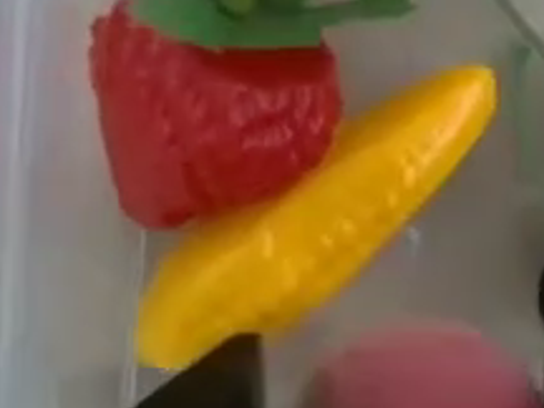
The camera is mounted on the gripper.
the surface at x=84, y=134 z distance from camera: 121 millimetres.
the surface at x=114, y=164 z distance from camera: 103 millimetres.
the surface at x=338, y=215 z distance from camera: 98 millimetres.
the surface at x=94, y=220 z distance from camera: 123 millimetres.
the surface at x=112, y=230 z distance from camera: 124 millimetres.
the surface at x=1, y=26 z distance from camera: 118 millimetres.
